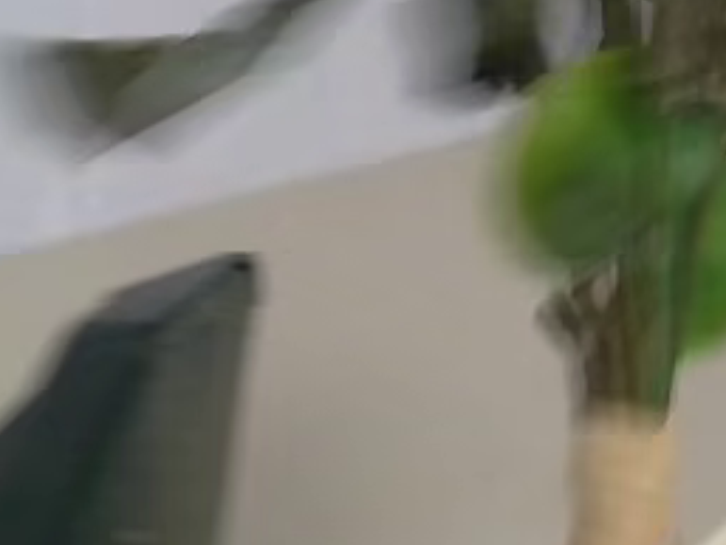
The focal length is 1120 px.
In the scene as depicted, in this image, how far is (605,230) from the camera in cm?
11.8

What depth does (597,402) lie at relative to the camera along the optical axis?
0.410 feet

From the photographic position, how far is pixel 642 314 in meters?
0.121

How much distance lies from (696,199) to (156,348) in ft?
0.204

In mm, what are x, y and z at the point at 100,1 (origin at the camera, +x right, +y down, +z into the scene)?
(-136, -142, 589)

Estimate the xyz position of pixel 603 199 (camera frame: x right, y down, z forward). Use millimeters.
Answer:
(26, -8, 118)

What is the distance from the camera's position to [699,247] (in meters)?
0.119

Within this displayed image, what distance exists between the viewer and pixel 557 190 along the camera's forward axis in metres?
0.120

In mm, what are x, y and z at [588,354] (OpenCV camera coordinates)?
(26, 9, 125)

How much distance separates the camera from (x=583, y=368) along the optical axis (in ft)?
0.413

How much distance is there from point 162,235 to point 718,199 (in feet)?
1.825

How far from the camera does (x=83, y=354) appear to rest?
8.2 centimetres

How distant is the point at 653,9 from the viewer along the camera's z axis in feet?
0.381

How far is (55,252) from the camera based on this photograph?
62.2 centimetres
